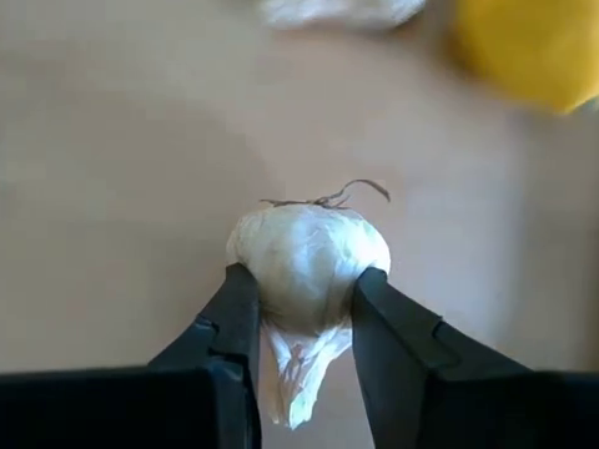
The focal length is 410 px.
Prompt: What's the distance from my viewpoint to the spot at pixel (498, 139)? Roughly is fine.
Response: About 162mm.

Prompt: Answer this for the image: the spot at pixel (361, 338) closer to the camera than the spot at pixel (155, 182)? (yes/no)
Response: Yes.

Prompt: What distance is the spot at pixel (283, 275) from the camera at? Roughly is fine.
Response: About 101mm.

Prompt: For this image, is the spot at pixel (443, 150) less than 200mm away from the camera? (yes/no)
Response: Yes.

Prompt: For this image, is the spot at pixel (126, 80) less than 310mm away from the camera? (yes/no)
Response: Yes.

